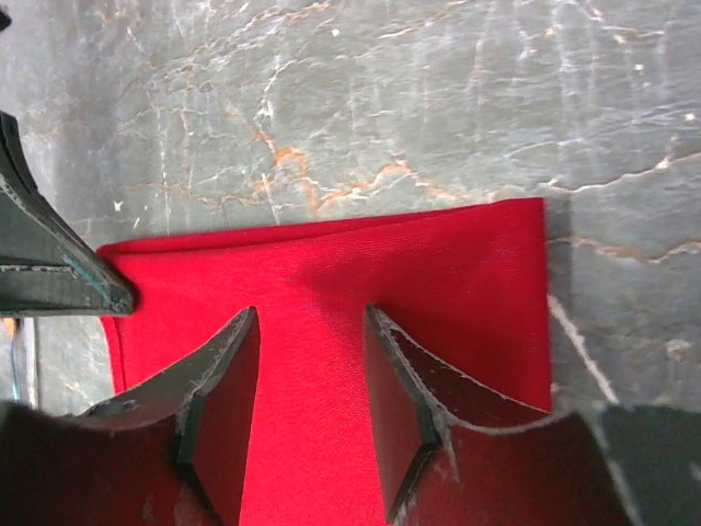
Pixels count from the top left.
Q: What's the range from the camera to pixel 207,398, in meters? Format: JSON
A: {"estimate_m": 0.08}
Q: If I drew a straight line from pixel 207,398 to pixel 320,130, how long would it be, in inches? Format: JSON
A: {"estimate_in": 4}
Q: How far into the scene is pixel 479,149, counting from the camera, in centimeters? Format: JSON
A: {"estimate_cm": 13}
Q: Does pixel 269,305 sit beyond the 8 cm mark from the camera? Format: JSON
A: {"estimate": true}
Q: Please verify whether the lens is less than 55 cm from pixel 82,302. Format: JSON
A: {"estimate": true}
